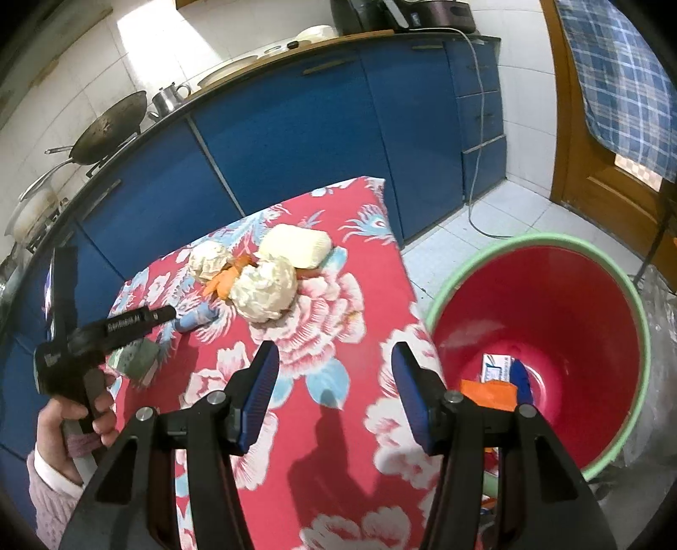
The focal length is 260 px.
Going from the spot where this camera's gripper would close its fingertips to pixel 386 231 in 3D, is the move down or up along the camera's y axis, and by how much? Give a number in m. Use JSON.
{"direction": "up", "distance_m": 0.088}

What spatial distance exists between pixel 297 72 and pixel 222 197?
36.9cm

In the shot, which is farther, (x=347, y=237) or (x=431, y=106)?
(x=431, y=106)

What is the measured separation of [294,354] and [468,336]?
0.248 m

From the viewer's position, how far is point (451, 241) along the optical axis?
97.4 centimetres

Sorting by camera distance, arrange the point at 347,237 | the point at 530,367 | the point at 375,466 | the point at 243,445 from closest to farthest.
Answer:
the point at 243,445 < the point at 375,466 < the point at 347,237 < the point at 530,367

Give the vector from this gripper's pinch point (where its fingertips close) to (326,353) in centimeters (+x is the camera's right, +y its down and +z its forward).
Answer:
(-0.9, 1.9, 6.5)

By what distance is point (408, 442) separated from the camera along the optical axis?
13.2 centimetres

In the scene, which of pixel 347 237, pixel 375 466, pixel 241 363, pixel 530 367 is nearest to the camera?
pixel 375 466

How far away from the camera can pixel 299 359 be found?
0.198m

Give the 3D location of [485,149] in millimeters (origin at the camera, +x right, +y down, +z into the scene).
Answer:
(675, -595, 926)

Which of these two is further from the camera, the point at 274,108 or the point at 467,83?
the point at 467,83

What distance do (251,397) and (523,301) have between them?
1.093 feet

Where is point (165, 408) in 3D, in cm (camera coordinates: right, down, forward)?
(-17.8, 13.3, 20.2)

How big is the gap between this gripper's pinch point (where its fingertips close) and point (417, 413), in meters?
0.058

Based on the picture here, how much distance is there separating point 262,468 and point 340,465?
5.9cm

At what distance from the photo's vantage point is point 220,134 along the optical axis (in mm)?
492

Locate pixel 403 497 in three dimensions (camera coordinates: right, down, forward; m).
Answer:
(0.039, 0.127, 0.109)

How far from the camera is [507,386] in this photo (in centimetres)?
29.7

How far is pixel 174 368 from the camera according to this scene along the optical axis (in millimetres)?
235

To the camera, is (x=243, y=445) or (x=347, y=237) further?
(x=347, y=237)

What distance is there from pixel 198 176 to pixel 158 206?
0.124 meters

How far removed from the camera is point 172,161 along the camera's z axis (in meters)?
0.467

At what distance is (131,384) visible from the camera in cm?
23.9

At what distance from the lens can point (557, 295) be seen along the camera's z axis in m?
0.232

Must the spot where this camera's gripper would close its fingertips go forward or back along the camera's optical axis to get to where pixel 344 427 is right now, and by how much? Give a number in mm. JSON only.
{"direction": "forward", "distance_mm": 23}

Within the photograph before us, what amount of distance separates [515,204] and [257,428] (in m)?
1.339
